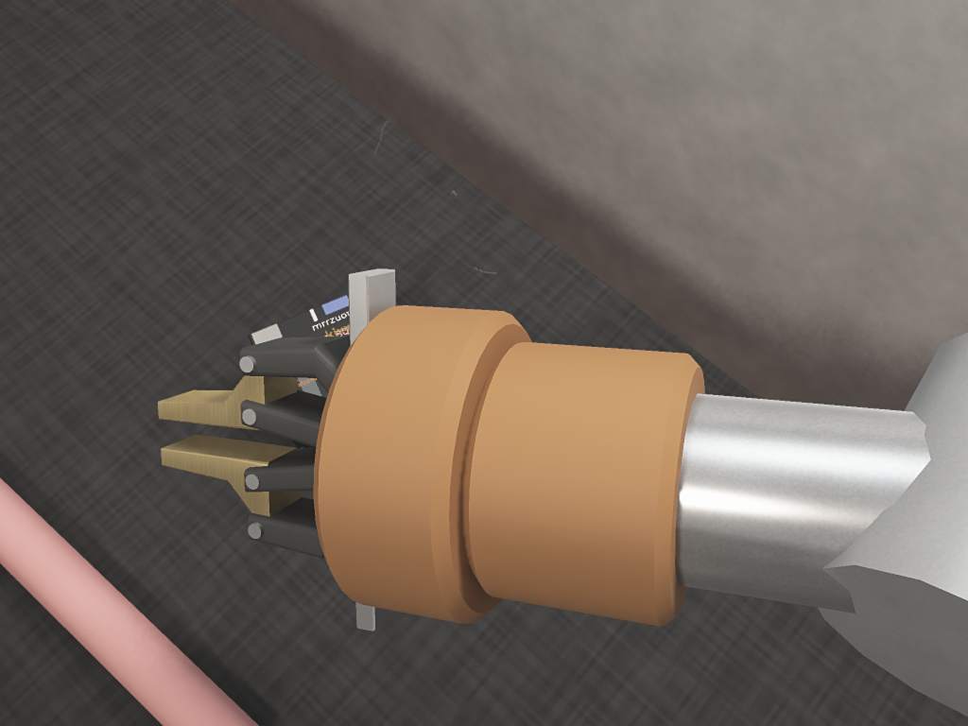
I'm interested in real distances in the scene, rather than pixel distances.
distance from the spot at column 728, row 386 to the spot at column 655, row 545 is roughly 27.2 cm
Taking depth into account, the spot at column 871, row 666 and the spot at column 42, row 523 are 37.6 cm apart.
Between the spot at column 774, row 524 and the spot at column 871, row 666, the greater distance from the camera belongs to the spot at column 871, row 666.
The distance between the lens and the spot at column 302, row 387 is 39.7 cm.
The spot at column 728, row 386 has a depth from the camera of 44.3 cm.
The spot at column 598, row 479 and the spot at column 774, row 524 sit about 3.9 cm from each other.
